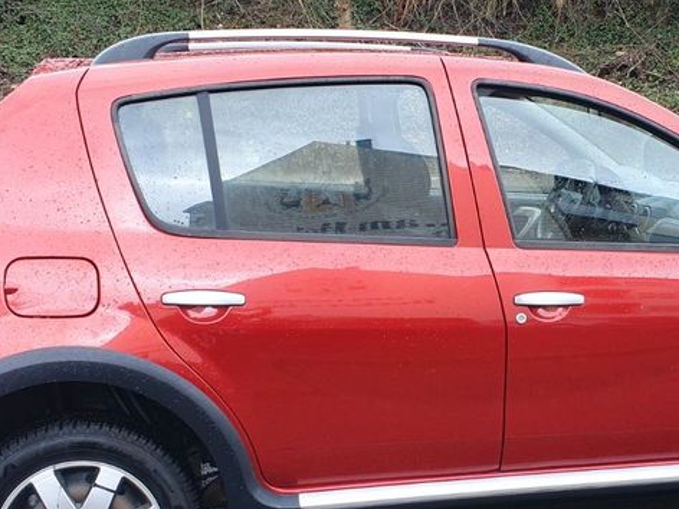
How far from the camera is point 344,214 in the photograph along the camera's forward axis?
3283mm

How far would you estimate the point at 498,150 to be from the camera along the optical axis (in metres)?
3.36

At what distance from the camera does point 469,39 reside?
4004 millimetres

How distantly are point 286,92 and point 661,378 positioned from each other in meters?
1.53

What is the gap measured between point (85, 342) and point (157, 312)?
220 mm

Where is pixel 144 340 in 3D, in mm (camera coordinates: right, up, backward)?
(-569, -256, -3141)

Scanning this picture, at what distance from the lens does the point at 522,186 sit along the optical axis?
3.33 metres

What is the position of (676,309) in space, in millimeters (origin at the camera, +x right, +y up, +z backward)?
(1101, -178, -3277)

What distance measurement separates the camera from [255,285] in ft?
10.4

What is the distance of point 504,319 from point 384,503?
27.5 inches

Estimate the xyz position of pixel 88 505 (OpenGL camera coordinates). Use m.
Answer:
(-0.75, -0.76, -3.19)

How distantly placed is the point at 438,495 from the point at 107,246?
1278 mm

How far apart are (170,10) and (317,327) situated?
14.8 m

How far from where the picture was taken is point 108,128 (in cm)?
332

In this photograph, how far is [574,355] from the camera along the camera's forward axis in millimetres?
3250

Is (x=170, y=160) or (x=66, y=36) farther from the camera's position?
(x=66, y=36)

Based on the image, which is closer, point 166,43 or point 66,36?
point 166,43

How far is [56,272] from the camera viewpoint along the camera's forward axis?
10.4 ft

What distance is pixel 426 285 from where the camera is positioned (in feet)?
10.5

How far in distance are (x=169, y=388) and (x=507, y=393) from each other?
1.04 m
